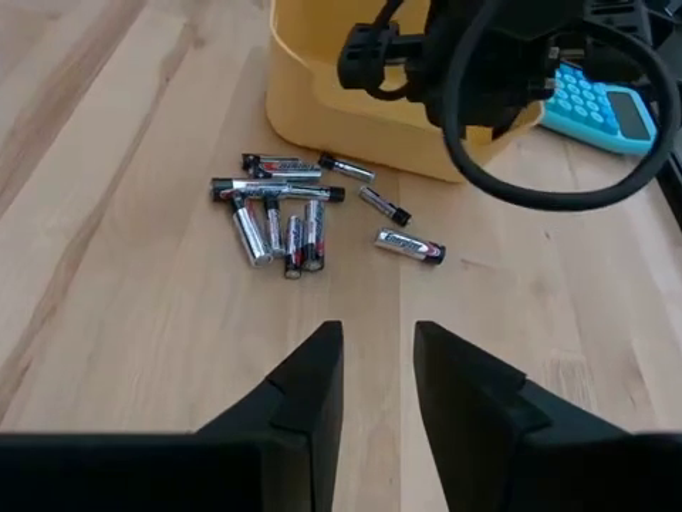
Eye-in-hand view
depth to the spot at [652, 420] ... 30.8 centimetres
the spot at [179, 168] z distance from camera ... 30.4 centimetres
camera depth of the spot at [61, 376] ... 21.2 centimetres
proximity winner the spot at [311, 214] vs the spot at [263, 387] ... the spot at [263, 387]
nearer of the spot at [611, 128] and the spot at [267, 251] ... the spot at [267, 251]
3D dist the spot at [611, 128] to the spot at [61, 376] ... 52.6 centimetres
